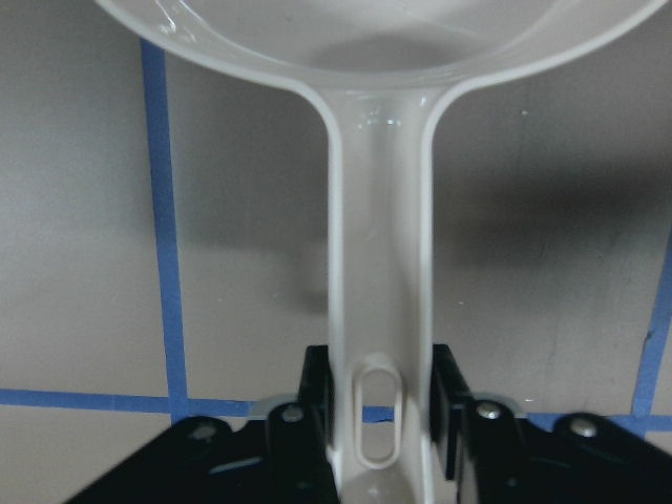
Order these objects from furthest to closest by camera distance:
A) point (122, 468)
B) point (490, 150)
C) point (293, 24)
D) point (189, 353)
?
point (189, 353) > point (490, 150) > point (293, 24) > point (122, 468)

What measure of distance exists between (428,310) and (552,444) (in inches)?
2.16

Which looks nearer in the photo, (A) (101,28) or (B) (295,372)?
(A) (101,28)

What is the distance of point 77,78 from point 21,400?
0.17 meters

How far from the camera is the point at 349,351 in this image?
15.4cm

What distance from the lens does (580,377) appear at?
0.806 ft

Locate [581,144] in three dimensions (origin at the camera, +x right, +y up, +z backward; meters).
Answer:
(0.103, 0.047, -0.214)

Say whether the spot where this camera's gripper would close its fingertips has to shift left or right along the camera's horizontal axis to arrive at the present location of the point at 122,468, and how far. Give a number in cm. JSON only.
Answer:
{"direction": "left", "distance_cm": 5.3}

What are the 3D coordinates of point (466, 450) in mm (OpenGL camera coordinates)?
(25, -41, -101)

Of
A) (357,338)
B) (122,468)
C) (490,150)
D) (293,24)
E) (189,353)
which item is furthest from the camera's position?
(189,353)

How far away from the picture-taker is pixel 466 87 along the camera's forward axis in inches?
6.49

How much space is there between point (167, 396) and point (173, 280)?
0.06 m

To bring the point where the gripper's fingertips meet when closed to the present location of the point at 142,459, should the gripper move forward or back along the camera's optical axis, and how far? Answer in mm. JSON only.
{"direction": "back", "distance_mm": 66}

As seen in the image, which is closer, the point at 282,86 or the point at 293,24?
the point at 282,86

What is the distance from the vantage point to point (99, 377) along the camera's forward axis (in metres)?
0.25

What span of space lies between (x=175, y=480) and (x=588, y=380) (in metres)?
0.22

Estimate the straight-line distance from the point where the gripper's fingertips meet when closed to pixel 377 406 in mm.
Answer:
102

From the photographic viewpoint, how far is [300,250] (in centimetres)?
23.1

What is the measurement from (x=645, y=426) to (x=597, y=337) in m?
0.06

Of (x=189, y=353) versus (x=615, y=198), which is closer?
(x=615, y=198)

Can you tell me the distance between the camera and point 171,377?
251 millimetres

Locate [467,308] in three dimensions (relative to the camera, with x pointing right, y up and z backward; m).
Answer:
(0.059, -0.028, -0.237)

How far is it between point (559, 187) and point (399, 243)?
10.5 centimetres

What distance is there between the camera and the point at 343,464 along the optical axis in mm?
153

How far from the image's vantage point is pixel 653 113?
0.688ft

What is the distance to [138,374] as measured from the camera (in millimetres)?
251

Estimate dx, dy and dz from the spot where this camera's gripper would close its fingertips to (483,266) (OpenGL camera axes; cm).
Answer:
(5.4, 3.2, -7.1)
